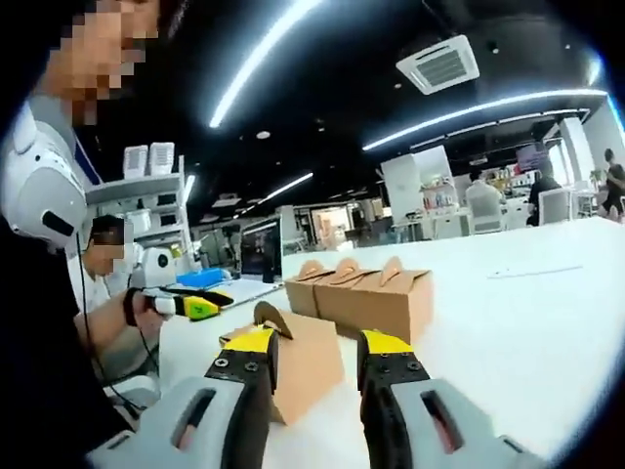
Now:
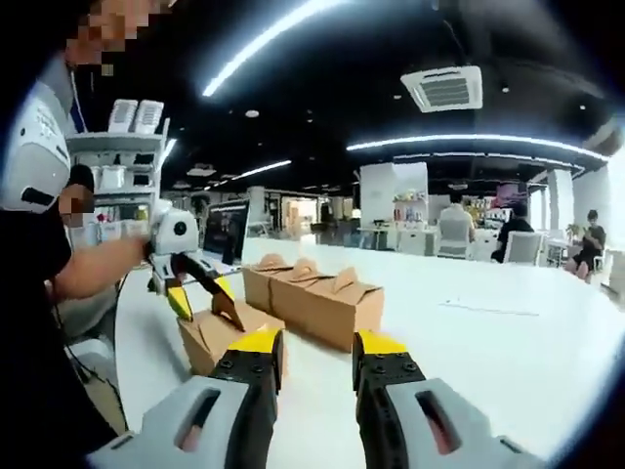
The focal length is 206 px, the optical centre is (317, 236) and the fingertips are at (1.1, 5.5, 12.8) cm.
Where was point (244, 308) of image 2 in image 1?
[292, 319]
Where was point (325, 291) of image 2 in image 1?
[372, 286]
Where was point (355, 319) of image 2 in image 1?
[409, 307]
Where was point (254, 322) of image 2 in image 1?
[303, 330]
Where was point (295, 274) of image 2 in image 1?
[338, 275]
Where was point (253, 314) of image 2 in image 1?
[302, 322]
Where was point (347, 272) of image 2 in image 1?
[391, 262]
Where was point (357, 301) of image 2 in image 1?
[408, 289]
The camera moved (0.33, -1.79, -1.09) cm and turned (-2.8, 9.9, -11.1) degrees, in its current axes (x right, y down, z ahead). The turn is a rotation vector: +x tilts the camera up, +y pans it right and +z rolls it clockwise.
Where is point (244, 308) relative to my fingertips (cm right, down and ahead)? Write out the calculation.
Same point in image 1: (292, 319)
Lens distortion: too large to triangulate
Estimated depth ≈ 23.7 cm
Right of the camera ≈ -9.2 cm
Down from the camera ≈ 9.1 cm
From the fingertips = (right, down, depth) - fingertips = (-9.2, 9.1, 23.7) - (1.1, 5.5, 12.8) = (-10.3, 3.6, 10.9) cm
Between the fingers? no
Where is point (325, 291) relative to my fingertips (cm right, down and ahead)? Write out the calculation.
Same point in image 1: (372, 286)
Lens distortion: too large to triangulate
Estimated depth ≈ 30.8 cm
Right of the camera ≈ 1.3 cm
Down from the camera ≈ 8.5 cm
From the fingertips = (right, down, depth) - fingertips = (1.3, 8.5, 30.8) - (1.1, 5.5, 12.8) = (0.2, 3.0, 18.0) cm
Between the fingers? no
